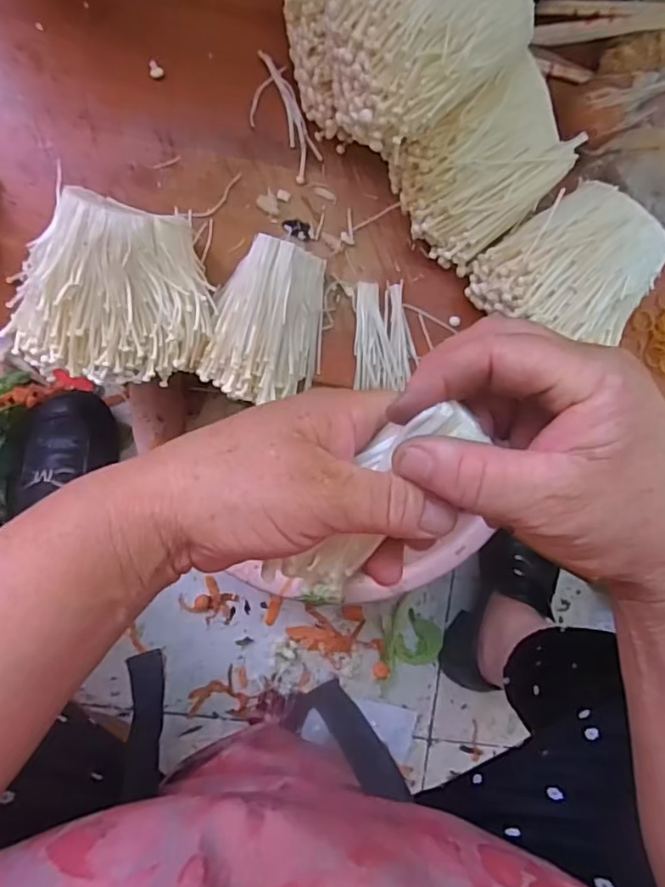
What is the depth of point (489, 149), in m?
0.366
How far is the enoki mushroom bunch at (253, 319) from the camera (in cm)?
41.3
